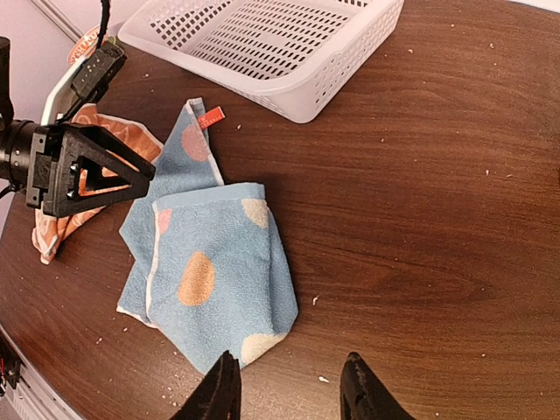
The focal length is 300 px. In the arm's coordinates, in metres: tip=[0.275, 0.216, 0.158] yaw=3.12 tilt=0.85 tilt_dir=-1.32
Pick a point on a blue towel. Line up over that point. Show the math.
Blue towel: pixel (208, 282)
Where the gripper would land: (342, 341)
Offset right in the image ≈ -0.101 m
Offset up in the image ≈ 0.050 m
Image right, in the arm's axes = (cos(yaw), sin(yaw)) = (cos(3.12), sin(3.12)) = (-1.000, 0.022)
Image up, in the arm's axes = (-sin(yaw), cos(yaw)) = (-0.022, -1.000)
Move = offset right × image right + offset up × image up = -0.101 × (-1.000, 0.022) + 0.050 × (-0.022, -1.000) = (0.100, -0.052) m
New position = tip + move = (0.275, 0.216) + (0.100, -0.052) = (0.375, 0.164) m
Distance to move = √(0.100² + (-0.052)²) = 0.113 m
Lined up already (within 0.02 m)? 0.113 ≥ 0.02, so no
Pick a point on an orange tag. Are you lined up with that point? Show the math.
Orange tag: pixel (214, 115)
Where the gripper would land: (342, 341)
Offset right in the image ≈ -0.126 m
Offset up in the image ≈ 0.245 m
Image right, in the arm's axes = (cos(yaw), sin(yaw)) = (cos(3.12), sin(3.12)) = (-1.000, 0.022)
Image up, in the arm's axes = (-sin(yaw), cos(yaw)) = (-0.022, -1.000)
Move = offset right × image right + offset up × image up = -0.126 × (-1.000, 0.022) + 0.245 × (-0.022, -1.000) = (0.121, -0.248) m
New position = tip + move = (0.275, 0.216) + (0.121, -0.248) = (0.396, -0.032) m
Distance to move = √(0.121² + (-0.248)²) = 0.276 m
Lined up (within 0.02 m)? 0.276 ≥ 0.02, so no
